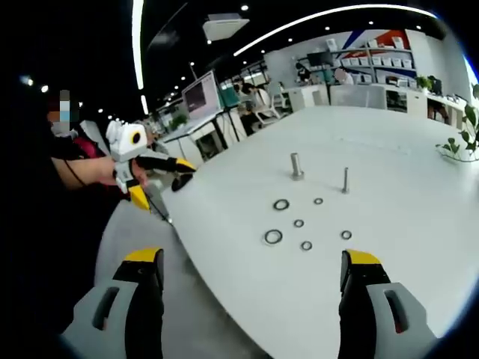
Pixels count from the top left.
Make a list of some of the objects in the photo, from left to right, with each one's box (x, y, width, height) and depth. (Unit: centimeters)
computer monitor: [182, 71, 40, 49]; 83.3 cm
metal ring: [273, 199, 17, 11]; 32.6 cm
silver metal bolt: [290, 153, 15, 27]; 36.9 cm
metal ring: [301, 241, 12, 10]; 22.7 cm
computer monitor: [307, 52, 26, 15]; 241.9 cm
metal ring: [341, 230, 12, 10]; 21.0 cm

